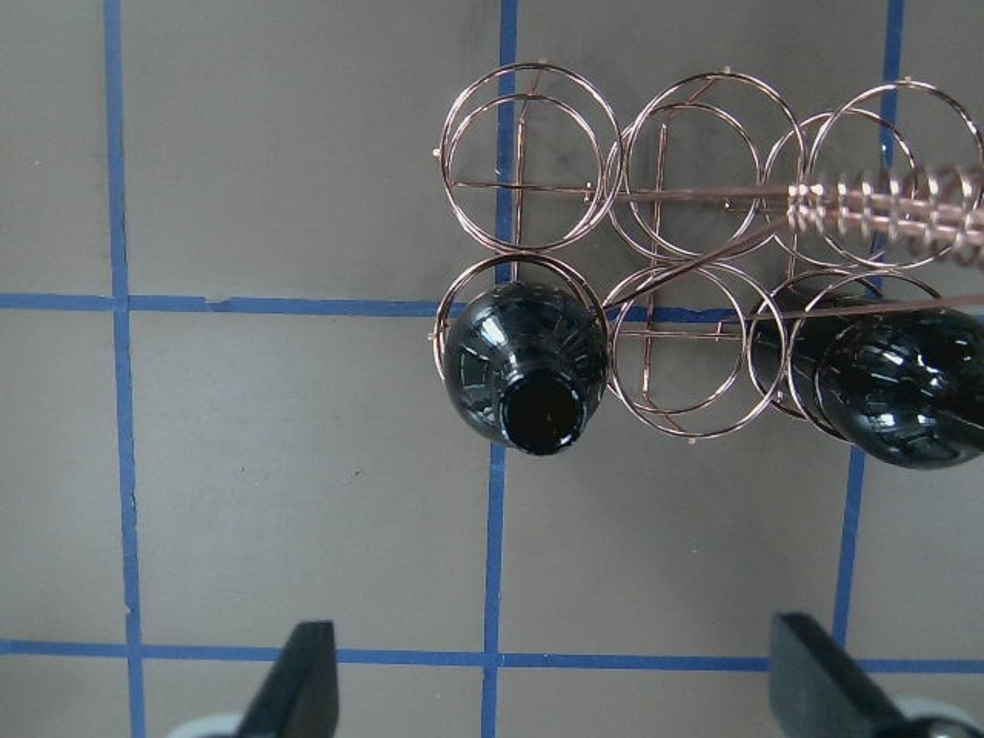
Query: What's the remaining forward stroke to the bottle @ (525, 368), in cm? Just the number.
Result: 5.5
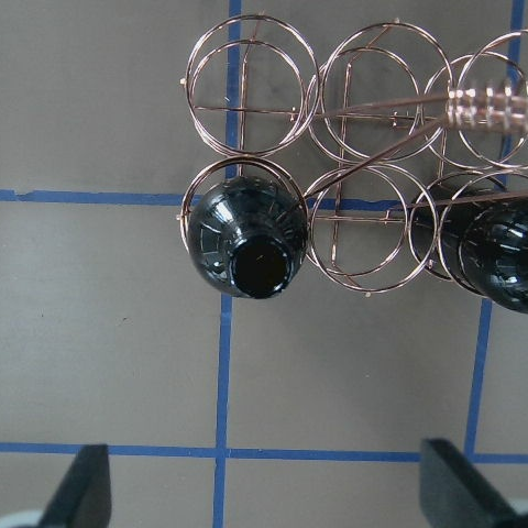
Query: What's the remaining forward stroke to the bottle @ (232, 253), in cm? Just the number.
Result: 4.6
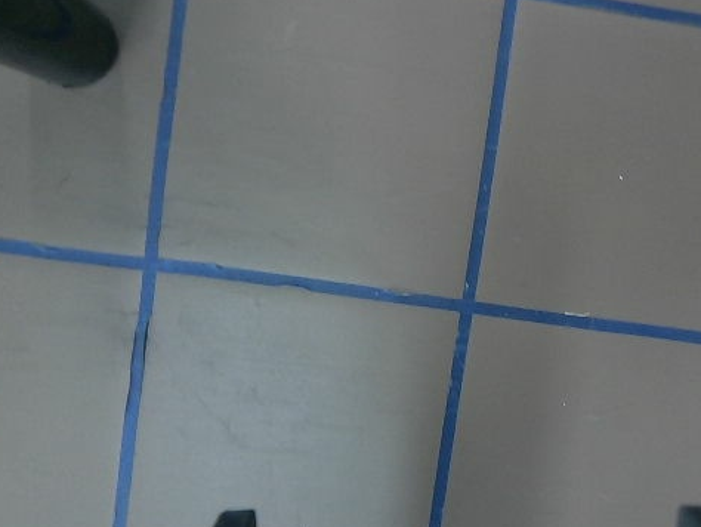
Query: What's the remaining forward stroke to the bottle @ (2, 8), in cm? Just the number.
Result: 21.9
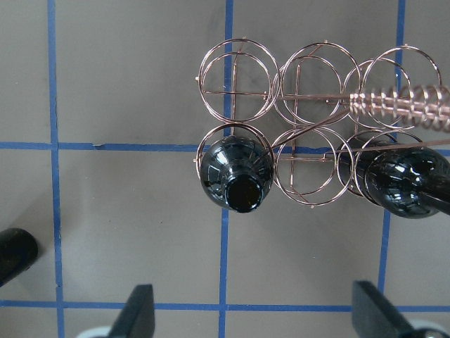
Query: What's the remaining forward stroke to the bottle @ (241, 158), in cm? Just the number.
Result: 13.6
